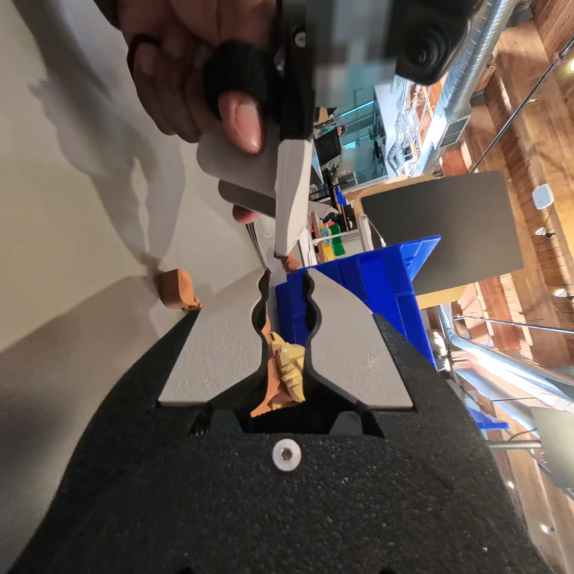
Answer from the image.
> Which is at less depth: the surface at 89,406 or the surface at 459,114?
the surface at 89,406
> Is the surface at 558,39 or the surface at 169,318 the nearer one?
the surface at 169,318
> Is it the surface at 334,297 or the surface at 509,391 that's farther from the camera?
the surface at 509,391
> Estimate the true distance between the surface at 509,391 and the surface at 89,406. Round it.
~227 in
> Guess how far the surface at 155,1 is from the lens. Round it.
~5 in
